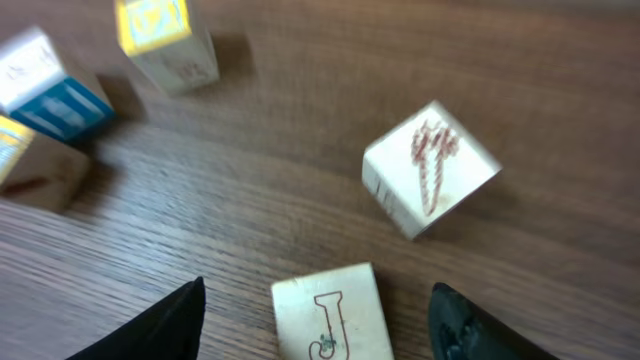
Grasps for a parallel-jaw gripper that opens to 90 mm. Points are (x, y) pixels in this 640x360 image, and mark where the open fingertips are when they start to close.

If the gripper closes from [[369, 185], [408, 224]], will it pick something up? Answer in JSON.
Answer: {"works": false, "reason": "too_narrow"}

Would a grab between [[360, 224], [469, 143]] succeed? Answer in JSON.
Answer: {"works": true}

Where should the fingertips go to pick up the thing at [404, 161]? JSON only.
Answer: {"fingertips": [[351, 129], [462, 267]]}

